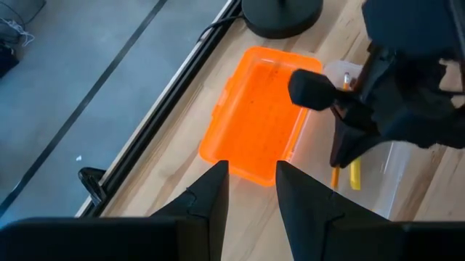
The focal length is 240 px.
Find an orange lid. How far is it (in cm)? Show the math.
Position in the image: (259, 114)
Edges: (235, 174), (284, 51)
Size in the image = √((284 - 235)² + (174 - 51)²) = 132 px
Physical size ≈ 21.8 cm
Distance = focal length × physical size / size in the image = 240 × 21.8 / 132 = 39.6 cm
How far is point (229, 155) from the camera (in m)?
0.384
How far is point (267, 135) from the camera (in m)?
0.380
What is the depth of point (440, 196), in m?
0.298
